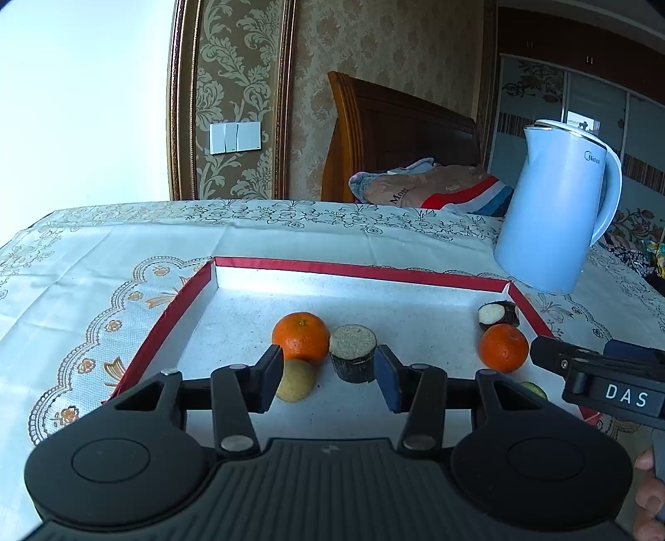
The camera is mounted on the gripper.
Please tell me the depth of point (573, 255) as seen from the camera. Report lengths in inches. About 13.4 inches.
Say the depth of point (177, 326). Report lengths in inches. Estimated at 8.9 inches.
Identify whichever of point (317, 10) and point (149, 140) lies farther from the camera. The more distant is point (317, 10).
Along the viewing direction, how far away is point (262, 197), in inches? Roughly 39.7 inches from the viewpoint.
